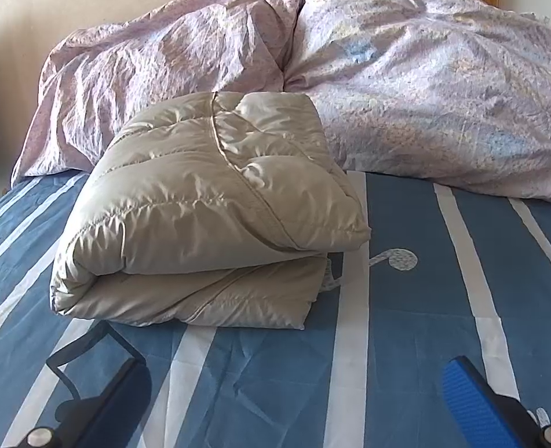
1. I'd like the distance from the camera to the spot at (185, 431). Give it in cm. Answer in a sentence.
From the viewpoint of this photo, the spot at (185, 431) is 21.8 centimetres away.
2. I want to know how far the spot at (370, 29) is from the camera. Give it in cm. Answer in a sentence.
From the lens, the spot at (370, 29) is about 45.3 centimetres away.
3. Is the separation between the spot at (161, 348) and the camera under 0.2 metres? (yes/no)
no
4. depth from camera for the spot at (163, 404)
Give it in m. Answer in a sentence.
From where the picture was taken, the spot at (163, 404) is about 0.237 metres away.
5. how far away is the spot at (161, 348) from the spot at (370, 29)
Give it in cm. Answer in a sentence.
The spot at (370, 29) and the spot at (161, 348) are 48.8 centimetres apart.
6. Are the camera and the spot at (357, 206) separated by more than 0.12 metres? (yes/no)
yes
